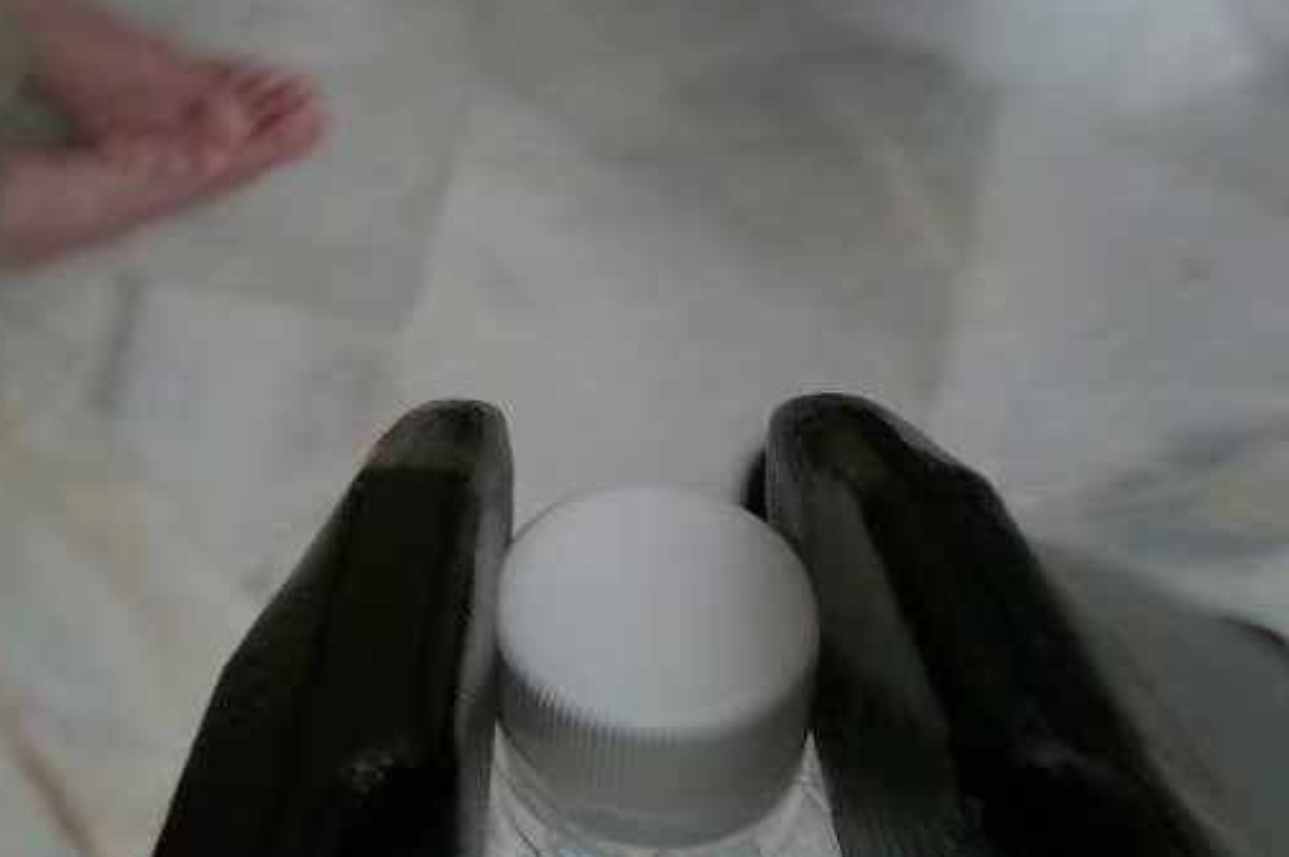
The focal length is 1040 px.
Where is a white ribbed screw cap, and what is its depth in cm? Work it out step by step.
Location: (654, 646)
Edge pixels: (659, 488), (659, 848)
Apparent size = 848 − 488 = 360 px
Real size ≈ 2.9 cm
Depth = focal length × real size / apparent size = 1040 × 2.9 / 360 = 8.4 cm
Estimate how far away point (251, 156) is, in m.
0.678
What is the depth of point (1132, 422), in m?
0.596
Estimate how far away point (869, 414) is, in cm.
8.9
